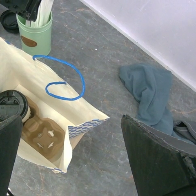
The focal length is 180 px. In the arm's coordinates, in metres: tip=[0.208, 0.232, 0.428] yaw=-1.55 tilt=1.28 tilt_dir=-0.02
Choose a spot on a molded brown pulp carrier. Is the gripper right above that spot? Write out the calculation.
Molded brown pulp carrier: pixel (43, 136)
Going straight down, the gripper lands at: (52, 156)
Error right in the image ≈ -0.029 m
Error up in the image ≈ 0.057 m
Image right, in the arm's axes = (cos(yaw), sin(yaw)) = (cos(-1.55), sin(-1.55)) = (0.021, -1.000)
Image up, in the arm's axes = (-sin(yaw), cos(yaw)) = (1.000, 0.021)
Move = error right * image right + error up * image up = -0.029 * (0.021, -1.000) + 0.057 * (1.000, 0.021) = (0.056, 0.030) m
New position = tip + move = (0.208, 0.232) + (0.056, 0.030) = (0.264, 0.262) m
Distance to move = sqrt(0.056^2 + 0.030^2) = 0.064 m
Lined up (within 0.02 m)? 0.064 >= 0.02, so no
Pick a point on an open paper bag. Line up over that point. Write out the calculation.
Open paper bag: pixel (3, 69)
Going straight down, the gripper lands at: (52, 156)
Error right in the image ≈ -0.128 m
Error up in the image ≈ 0.176 m
Image right, in the arm's axes = (cos(yaw), sin(yaw)) = (cos(-1.55), sin(-1.55)) = (0.021, -1.000)
Image up, in the arm's axes = (-sin(yaw), cos(yaw)) = (1.000, 0.021)
Move = error right * image right + error up * image up = -0.128 * (0.021, -1.000) + 0.176 * (1.000, 0.021) = (0.173, 0.132) m
New position = tip + move = (0.208, 0.232) + (0.173, 0.132) = (0.381, 0.364) m
Distance to move = sqrt(0.173^2 + 0.132^2) = 0.218 m
Lined up to begin with (within 0.02 m)? 0.218 >= 0.02, so no
